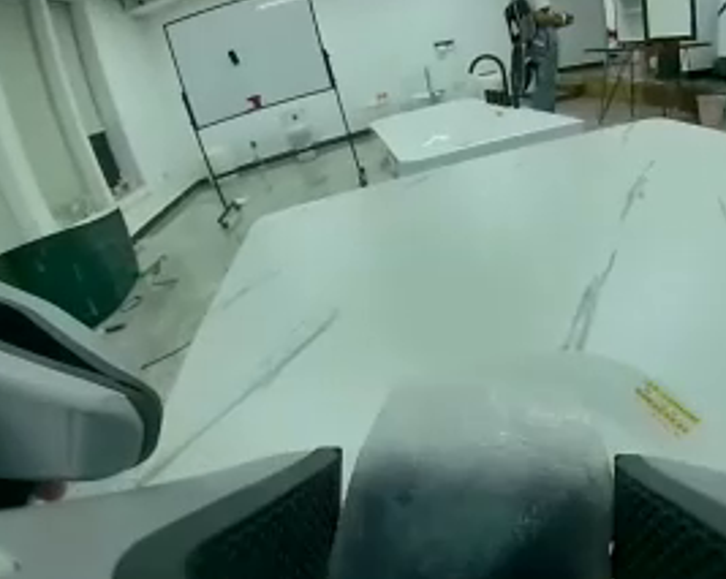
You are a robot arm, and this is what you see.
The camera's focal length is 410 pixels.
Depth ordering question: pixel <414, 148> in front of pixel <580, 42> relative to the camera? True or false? True
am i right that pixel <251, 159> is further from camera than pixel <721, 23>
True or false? True
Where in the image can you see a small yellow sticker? <667, 409>
